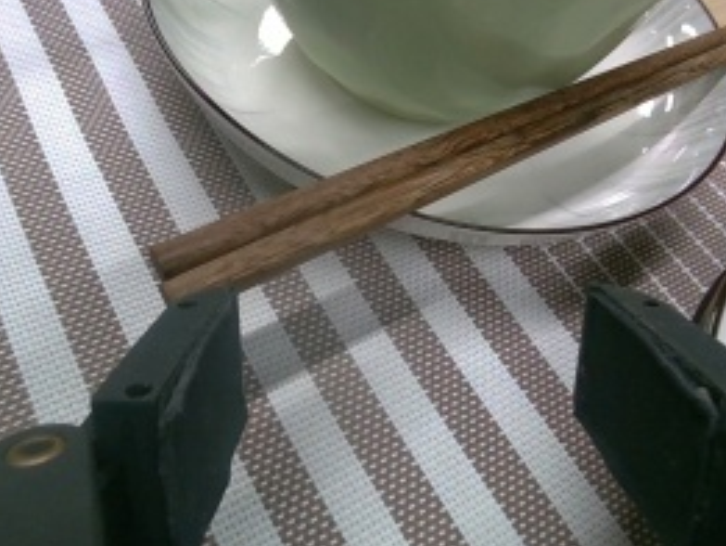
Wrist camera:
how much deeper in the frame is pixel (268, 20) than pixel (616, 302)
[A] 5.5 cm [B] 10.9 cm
[B]

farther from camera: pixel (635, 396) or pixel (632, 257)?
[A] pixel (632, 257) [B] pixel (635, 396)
[A]

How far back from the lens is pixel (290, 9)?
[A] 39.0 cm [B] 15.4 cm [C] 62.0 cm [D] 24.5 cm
[B]

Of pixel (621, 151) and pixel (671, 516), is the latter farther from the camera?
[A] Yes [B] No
[B]

